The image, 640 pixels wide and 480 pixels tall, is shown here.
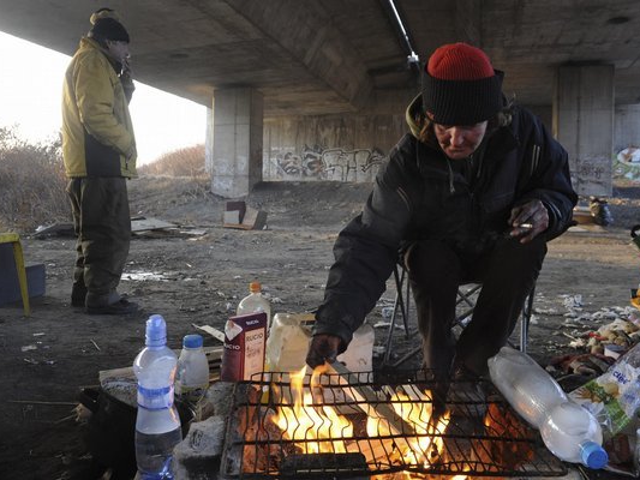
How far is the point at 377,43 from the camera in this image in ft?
53.9

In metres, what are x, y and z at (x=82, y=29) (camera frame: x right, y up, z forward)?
(-5.47, 4.85, 12.05)

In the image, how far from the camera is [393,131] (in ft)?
75.7

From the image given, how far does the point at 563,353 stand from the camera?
3.51 metres

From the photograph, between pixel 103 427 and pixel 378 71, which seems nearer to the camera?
pixel 103 427

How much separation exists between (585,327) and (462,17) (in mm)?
10387

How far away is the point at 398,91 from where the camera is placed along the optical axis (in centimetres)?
2223

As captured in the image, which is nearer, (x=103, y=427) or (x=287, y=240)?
(x=103, y=427)

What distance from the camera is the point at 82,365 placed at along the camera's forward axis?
10.5 feet

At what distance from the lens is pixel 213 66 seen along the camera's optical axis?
49.3 ft

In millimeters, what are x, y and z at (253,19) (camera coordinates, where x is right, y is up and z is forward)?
(-1382, 4608, 10981)

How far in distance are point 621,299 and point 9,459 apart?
5198 millimetres

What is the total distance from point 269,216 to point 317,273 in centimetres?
958

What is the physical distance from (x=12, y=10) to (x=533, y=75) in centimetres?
1466

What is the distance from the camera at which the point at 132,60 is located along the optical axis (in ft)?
46.8

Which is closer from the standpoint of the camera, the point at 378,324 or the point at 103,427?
the point at 103,427

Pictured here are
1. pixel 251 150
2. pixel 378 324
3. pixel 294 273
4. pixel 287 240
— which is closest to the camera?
pixel 378 324

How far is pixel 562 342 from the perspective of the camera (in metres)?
3.75

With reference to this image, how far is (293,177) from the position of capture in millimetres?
25522

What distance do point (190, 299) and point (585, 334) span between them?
136 inches

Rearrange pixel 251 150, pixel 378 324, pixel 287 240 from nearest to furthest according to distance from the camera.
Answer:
pixel 378 324 → pixel 287 240 → pixel 251 150

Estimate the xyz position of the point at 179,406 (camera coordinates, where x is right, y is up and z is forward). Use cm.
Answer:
(-55, -66, 207)

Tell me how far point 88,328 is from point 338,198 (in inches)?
578
